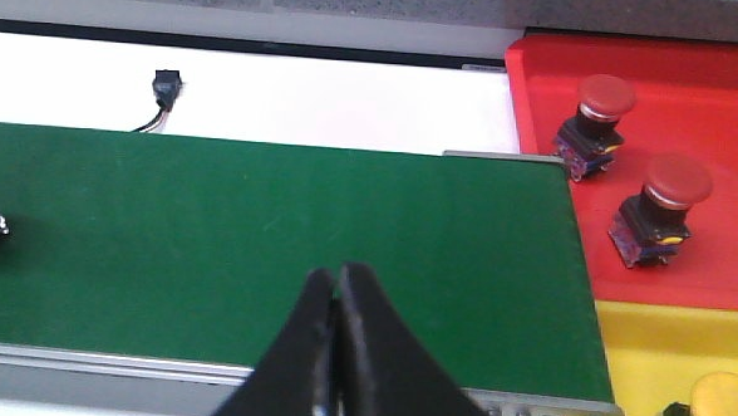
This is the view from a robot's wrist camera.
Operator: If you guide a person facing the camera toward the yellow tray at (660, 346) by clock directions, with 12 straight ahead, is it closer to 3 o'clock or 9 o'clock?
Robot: 9 o'clock.
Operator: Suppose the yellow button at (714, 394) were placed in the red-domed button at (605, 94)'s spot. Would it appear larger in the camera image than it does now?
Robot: No.
